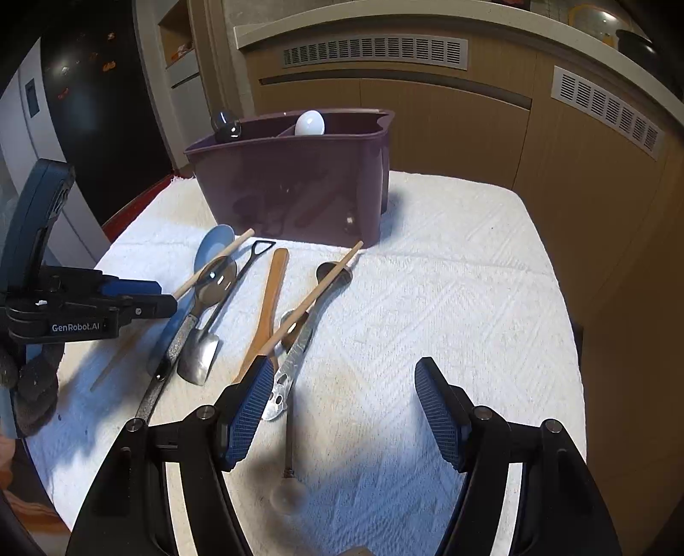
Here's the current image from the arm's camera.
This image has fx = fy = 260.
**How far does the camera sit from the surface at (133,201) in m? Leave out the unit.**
1.62

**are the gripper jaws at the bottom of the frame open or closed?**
The gripper jaws are open.

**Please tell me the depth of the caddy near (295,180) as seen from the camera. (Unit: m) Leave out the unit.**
0.19

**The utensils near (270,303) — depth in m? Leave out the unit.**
0.20

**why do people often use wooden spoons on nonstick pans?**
Wood is soft enough that it won't scratch the nonstick coating.

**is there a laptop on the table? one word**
No

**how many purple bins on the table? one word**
One

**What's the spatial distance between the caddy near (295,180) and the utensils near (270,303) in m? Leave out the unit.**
0.10

